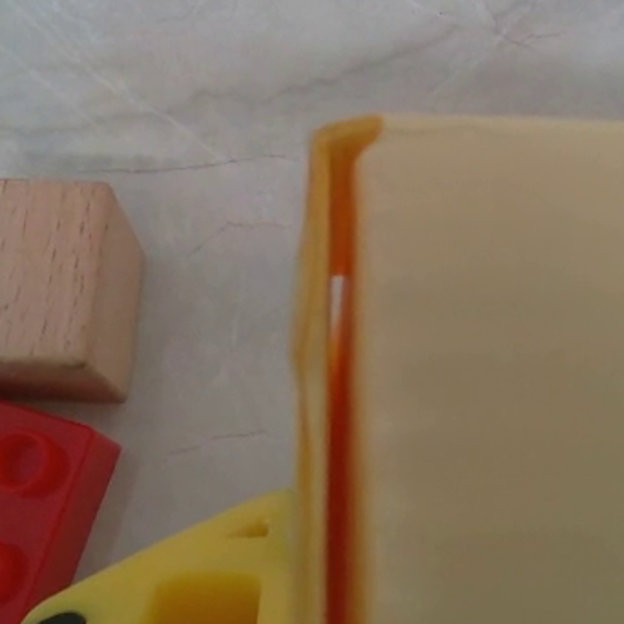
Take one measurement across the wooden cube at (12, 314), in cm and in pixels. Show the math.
Physical span ~ 3.4 cm
Edges: (3, 391), (30, 179)
Span in pixels = sqrt((30 - 3)**2 + (391 - 179)**2) = 214 px
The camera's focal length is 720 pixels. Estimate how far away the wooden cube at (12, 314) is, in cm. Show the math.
Depth = focal length * physical span / span in pixels = 720 * 3.4 / 214 = 11.4 cm
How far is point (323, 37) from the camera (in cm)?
16.3
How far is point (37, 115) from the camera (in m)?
0.152
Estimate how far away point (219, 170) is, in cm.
14.9
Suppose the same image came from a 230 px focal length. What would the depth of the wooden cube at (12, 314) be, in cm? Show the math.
Depth = focal length * physical span / span in pixels = 230 * 3.4 / 214 = 3.7 cm
